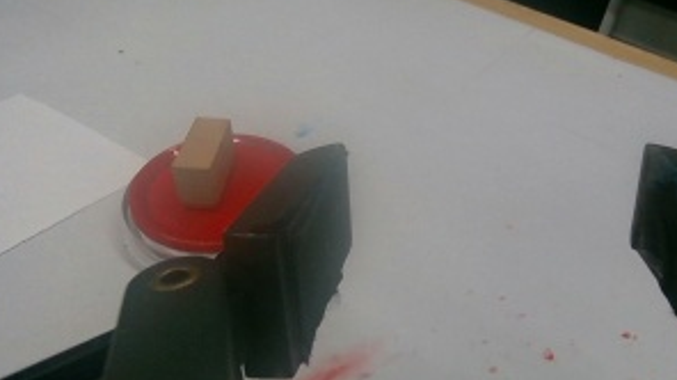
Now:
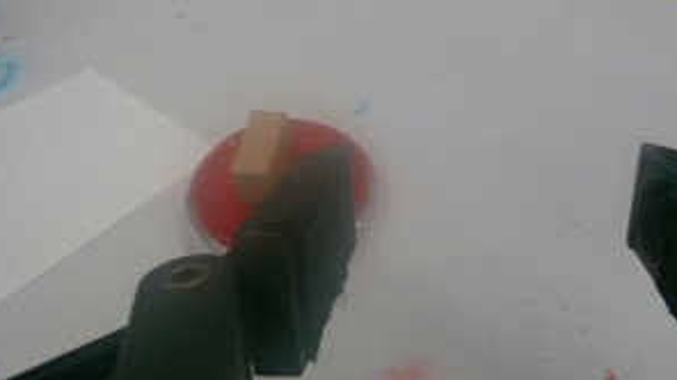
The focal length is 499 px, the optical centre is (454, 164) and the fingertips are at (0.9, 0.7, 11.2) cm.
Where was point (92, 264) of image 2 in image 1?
[13, 271]
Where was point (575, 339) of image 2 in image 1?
[514, 324]
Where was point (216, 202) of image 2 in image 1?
[155, 206]
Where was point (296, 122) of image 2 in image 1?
[239, 136]
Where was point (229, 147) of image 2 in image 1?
[171, 156]
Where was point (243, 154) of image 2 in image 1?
[186, 156]
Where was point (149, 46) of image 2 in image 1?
[88, 76]
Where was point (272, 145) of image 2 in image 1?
[214, 149]
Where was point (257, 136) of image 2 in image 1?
[200, 139]
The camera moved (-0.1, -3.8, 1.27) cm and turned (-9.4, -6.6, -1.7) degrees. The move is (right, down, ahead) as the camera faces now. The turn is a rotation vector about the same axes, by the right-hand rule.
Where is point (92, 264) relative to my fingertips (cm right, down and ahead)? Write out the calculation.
In image 1: (13, 271)
Lens distortion: small
Corrected for the turn = (13, 271) rotated by (9.4, 6.6, 1.7) degrees = (111, 171)
Shift in y = 171 - 264 = -93 px
Pixels from centre = 171 - 164 = 7 px
Depth = (focal length × move down - pixels from centre × move ahead) / shift = (499 × (-3.8) - 7 × 1.27) / (-93) = (-1896.2 - 8.89) / (-93) = -1905.09 / (-93) = 20.5 cm
Right of the camera ≈ -15.0 cm
Down from the camera ≈ 4.2 cm
Offset = (right, down, depth) - fingertips = (-15.0, 4.2, 20.5) - (0.9, 0.7, 11.2) = (-15.9, 3.5, 9.3) cm
Between the fingers? no
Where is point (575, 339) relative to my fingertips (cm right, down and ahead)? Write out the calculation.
In image 1: (514, 324)
Lens distortion: small
Corrected for the turn = (514, 324) rotated by (9.4, 6.6, 1.7) degrees = (566, 242)
Shift in y = 242 - 339 = -97 px
Pixels from centre = 242 - 164 = 78 px
Depth = (focal length × move down - pixels from centre × move ahead) / shift = (499 × (-3.8) - 78 × 1.27) / (-97) = (-1896.2 - 99.06) / (-97) = -1995.26 / (-97) = 20.6 cm
Right of the camera = (x - centre x) × depth / focal length = (575 - 454) × 20.6 / 499 = 5.0 cm
Down from the camera = (y - centre y) × depth / focal length = (339 - 164) × 20.6 / 499 = 7.2 cm
Offset = (right, down, depth) - fingertips = (5.0, 7.2, 20.6) - (0.9, 0.7, 11.2) = (4.1, 6.5, 9.4) cm
Between the fingers? no
